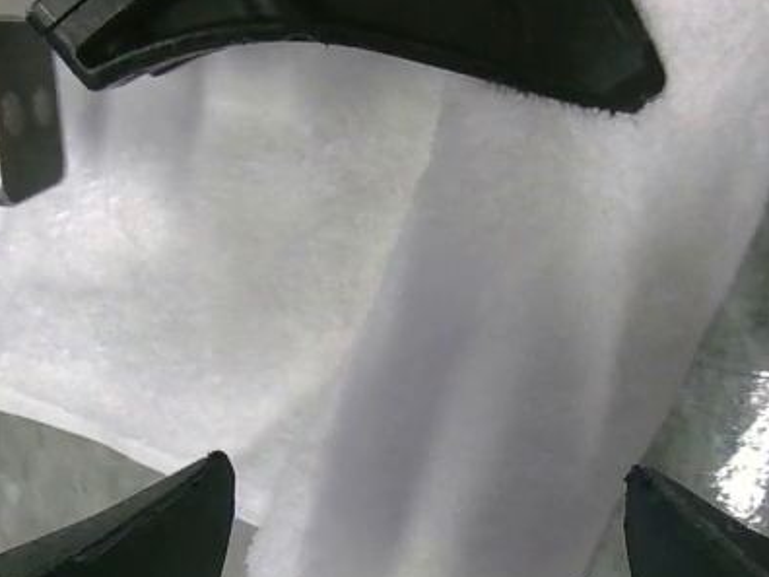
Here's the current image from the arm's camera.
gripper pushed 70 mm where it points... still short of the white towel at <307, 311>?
yes

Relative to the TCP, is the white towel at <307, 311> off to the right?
no

